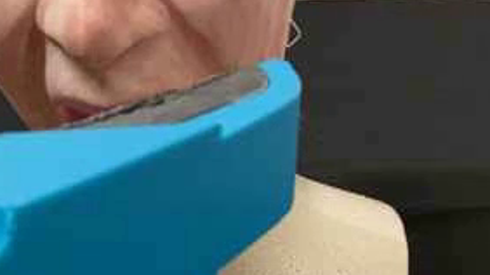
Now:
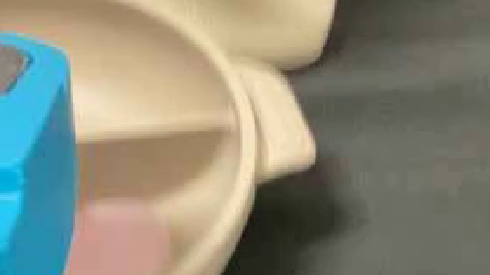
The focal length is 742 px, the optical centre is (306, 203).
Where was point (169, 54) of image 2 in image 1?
out of view
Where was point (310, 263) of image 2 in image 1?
out of view
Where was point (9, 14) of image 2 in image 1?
out of view
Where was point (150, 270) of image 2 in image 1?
out of view
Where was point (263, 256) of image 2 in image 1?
out of view
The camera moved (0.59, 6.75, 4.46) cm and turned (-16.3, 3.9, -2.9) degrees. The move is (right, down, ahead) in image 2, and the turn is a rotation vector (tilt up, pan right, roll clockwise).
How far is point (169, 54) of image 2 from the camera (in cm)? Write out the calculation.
In image 1: out of view, so can't triangulate
Depth by eye ~ 25.9 cm
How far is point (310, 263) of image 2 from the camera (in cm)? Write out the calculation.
In image 1: out of view, so can't triangulate
Depth by eye ~ 25.3 cm
